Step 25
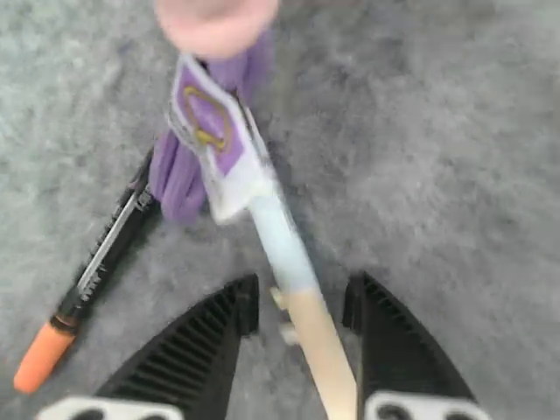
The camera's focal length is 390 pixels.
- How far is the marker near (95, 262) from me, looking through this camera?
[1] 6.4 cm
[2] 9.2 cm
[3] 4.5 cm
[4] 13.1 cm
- [4]
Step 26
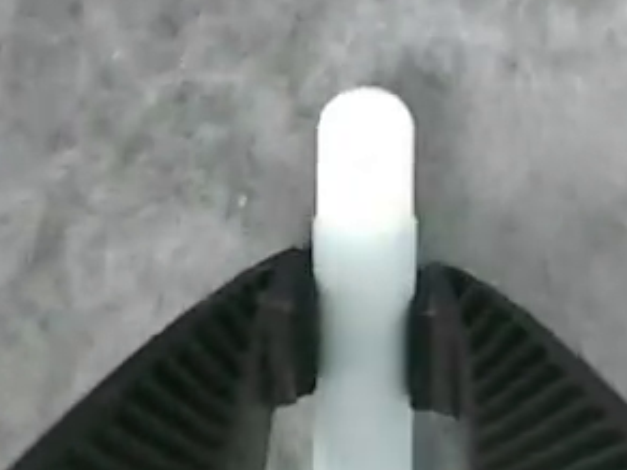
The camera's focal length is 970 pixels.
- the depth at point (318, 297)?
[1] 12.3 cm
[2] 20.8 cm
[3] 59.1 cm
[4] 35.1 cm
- [1]
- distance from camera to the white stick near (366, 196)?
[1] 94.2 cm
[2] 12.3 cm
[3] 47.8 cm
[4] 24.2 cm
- [2]
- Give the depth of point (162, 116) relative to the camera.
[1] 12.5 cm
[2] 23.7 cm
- [1]
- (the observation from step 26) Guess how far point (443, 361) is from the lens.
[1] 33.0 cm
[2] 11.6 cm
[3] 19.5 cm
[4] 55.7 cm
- [2]
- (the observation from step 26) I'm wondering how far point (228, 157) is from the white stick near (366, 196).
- 1.8 cm
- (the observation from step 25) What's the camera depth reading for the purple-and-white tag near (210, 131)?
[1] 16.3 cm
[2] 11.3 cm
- [2]
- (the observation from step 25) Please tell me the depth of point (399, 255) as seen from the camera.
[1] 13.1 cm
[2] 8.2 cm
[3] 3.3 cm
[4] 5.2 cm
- [1]
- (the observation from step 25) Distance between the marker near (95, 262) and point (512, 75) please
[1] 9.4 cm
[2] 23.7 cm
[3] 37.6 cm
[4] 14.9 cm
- [4]
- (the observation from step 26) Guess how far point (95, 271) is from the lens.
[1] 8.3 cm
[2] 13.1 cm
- [2]
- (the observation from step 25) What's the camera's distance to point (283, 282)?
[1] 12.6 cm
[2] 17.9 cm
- [1]
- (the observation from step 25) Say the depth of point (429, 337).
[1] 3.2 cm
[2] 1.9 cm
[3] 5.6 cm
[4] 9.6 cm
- [4]
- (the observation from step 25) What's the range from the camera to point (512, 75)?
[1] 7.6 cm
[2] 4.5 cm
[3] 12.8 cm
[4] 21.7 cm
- [3]
